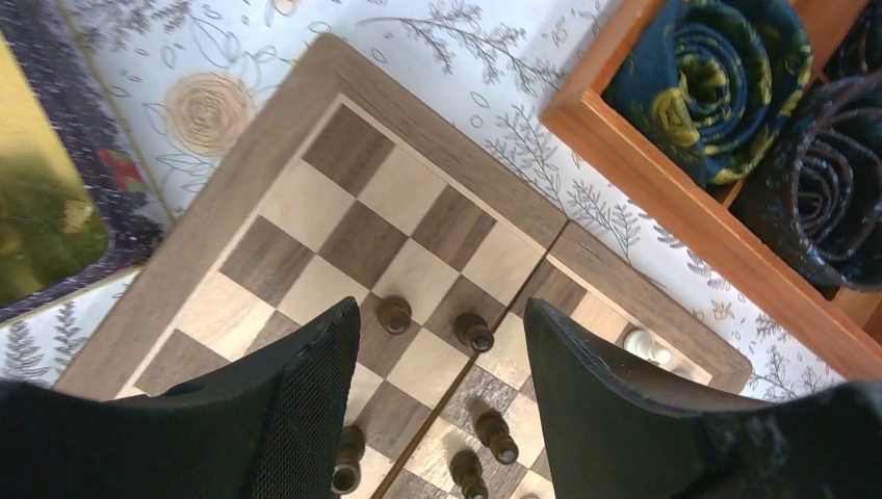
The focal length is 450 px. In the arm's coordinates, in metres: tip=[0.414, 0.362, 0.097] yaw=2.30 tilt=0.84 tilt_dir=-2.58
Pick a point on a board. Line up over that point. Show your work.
Board: at (357, 205)
Where the gripper would land: (420, 287)
Error right in the image ≈ -0.028 m
Error up in the image ≈ 0.039 m
Image right, in the arm's axes = (cos(yaw), sin(yaw)) = (cos(2.30), sin(2.30)) = (-0.666, 0.746)
Image up, in the arm's axes = (-sin(yaw), cos(yaw)) = (-0.746, -0.666)
Move = error right × image right + error up × image up = -0.028 × (-0.666, 0.746) + 0.039 × (-0.746, -0.666) = (-0.010, -0.047) m
Goal = tip + move = (0.414, 0.362) + (-0.010, -0.047) = (0.404, 0.315) m
Distance to move = √((-0.010)² + (-0.047)²) = 0.048 m
Lined up to begin with (within 0.02 m)? 0.048 ≥ 0.02, so no
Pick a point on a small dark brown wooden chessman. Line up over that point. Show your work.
Small dark brown wooden chessman: at (491, 426)
Where the gripper would land: (420, 287)
Error right in the image ≈ 0.033 m
Error up in the image ≈ -0.067 m
Image right, in the arm's axes = (cos(yaw), sin(yaw)) = (cos(2.30), sin(2.30)) = (-0.666, 0.746)
Image up, in the arm's axes = (-sin(yaw), cos(yaw)) = (-0.746, -0.666)
Move = error right × image right + error up × image up = 0.033 × (-0.666, 0.746) + (-0.067) × (-0.746, -0.666) = (0.028, 0.069) m
Goal = tip + move = (0.414, 0.362) + (0.028, 0.069) = (0.442, 0.431) m
Distance to move = √(0.028² + 0.069²) = 0.074 m
Lined up to begin with (within 0.02 m)? 0.074 ≥ 0.02, so no
